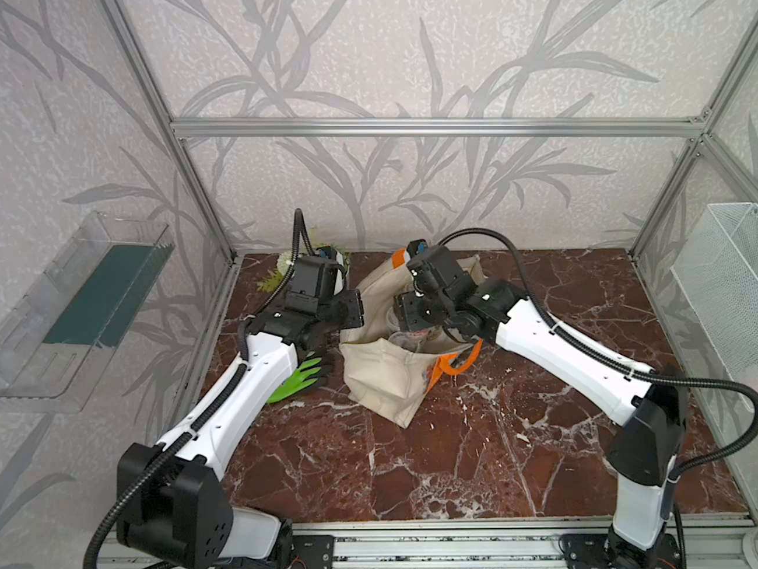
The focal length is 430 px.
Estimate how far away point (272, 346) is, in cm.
54.4
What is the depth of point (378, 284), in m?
0.888
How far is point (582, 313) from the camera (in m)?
1.102
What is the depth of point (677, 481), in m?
0.537
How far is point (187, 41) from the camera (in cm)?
83.7
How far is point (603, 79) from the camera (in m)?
0.908
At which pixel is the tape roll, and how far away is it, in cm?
(749, 552), 74.8 cm
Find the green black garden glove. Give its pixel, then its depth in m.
(299, 380), 0.961 m
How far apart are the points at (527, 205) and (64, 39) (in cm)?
100.8
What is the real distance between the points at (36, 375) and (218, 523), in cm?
40.1
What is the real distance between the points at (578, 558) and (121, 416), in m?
0.889
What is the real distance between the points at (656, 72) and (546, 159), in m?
0.275
